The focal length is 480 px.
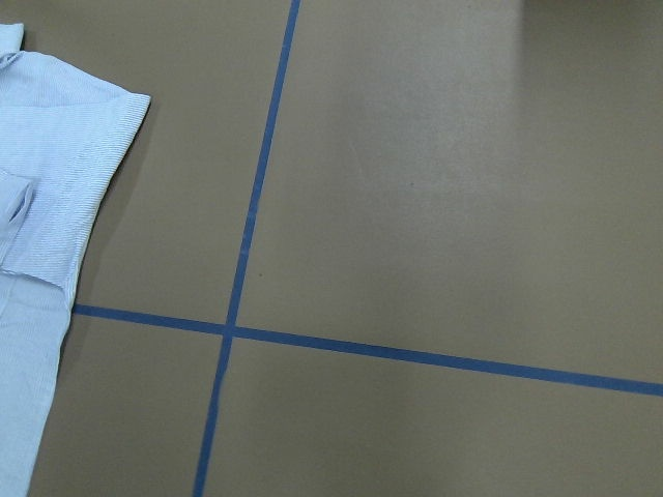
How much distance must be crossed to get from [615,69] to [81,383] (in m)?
0.610

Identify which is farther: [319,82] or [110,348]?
[319,82]

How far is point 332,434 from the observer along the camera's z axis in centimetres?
42.2

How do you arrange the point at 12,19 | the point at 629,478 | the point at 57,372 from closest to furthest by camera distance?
the point at 629,478, the point at 57,372, the point at 12,19

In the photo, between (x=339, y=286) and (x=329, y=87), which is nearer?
(x=339, y=286)

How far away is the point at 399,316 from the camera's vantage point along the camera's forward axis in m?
0.441

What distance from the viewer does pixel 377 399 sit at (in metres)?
0.425

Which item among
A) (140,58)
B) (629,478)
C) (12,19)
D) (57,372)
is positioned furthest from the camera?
(12,19)

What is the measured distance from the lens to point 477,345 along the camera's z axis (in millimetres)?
427

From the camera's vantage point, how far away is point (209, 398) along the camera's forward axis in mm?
442

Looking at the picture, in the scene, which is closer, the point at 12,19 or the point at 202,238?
the point at 202,238

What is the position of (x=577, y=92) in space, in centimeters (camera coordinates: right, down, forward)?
(24.4, -15.4, 47.7)

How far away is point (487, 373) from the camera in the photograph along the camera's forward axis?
419mm

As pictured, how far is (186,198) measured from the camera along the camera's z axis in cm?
49.9

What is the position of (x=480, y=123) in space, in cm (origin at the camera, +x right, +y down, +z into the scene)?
(14.8, -12.4, 48.1)

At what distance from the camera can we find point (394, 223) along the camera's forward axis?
46.5 centimetres

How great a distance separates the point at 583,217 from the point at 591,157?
2.43 inches

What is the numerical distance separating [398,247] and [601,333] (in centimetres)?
19.1

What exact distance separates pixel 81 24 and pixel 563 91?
0.555 m

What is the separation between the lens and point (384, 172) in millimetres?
480

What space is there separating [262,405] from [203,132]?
11.44 inches

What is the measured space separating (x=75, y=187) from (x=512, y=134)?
45.8 cm

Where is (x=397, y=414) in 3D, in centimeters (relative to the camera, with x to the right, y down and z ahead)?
(5.6, 14.7, 42.0)
